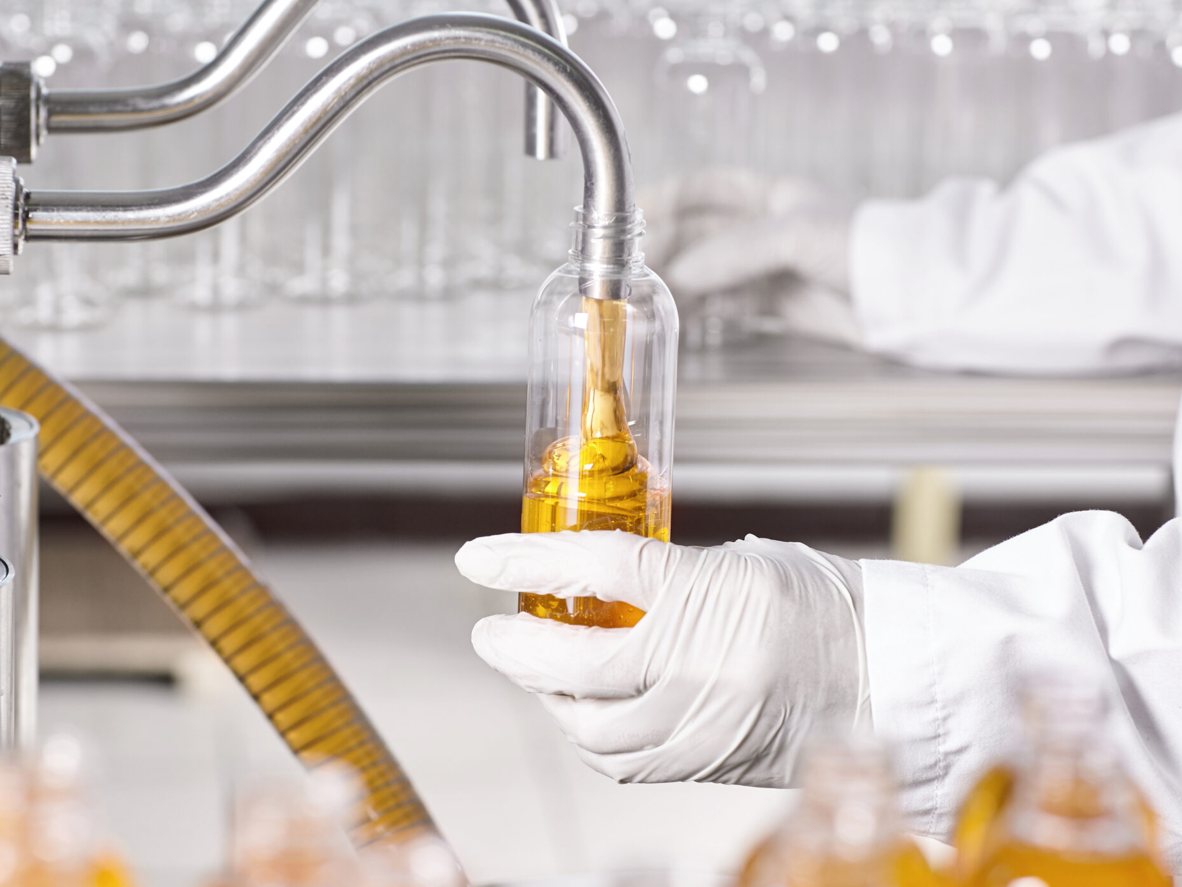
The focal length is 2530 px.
How far does the yellow ribbed hose lie from the point of view of this shot?
(1) 0.57 m
(2) 0.36 m
(3) 0.90 m

3

Measure how far the yellow ribbed hose at (210,590) and the white latex glove at (683,655) are from each other.
(1) 0.32 m
(2) 0.17 m

2

Of the clear plastic bottle at (598,409) and pixel (838,781), which is a longer way from the camera?
(1) the clear plastic bottle at (598,409)
(2) pixel (838,781)

1

the depth at the white latex glove at (683,655)?
(1) 0.88 m
(2) 1.84 m
(3) 0.20 m
(4) 0.42 m

1

From the camera, how far is pixel (1174,666)?
(1) 0.89 m
(2) 1.66 m
(3) 5.85 m
(4) 3.12 m

1

At what distance from the camera does pixel (1174,549) appear?
(1) 0.92 m
(2) 1.83 m

1

Could you work out the distance between pixel (838,781) and the clear plastic bottle at (598,409)?
(1) 0.51 m
(2) 0.17 m
(3) 0.30 m
(4) 0.88 m

3

For this image, determine the depth of pixel (886,641).
(1) 4.51 m
(2) 1.51 m
(3) 2.61 m
(4) 0.88 m

4

